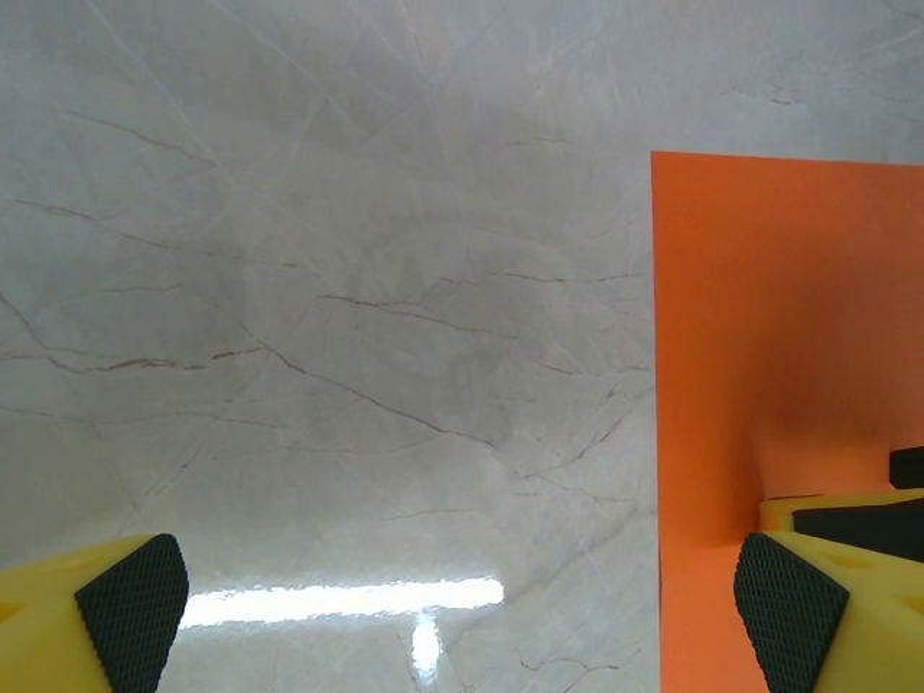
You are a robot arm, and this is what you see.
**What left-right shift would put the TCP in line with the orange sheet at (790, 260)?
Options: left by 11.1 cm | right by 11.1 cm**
right by 11.1 cm

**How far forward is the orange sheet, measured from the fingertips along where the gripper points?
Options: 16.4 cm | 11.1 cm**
11.1 cm

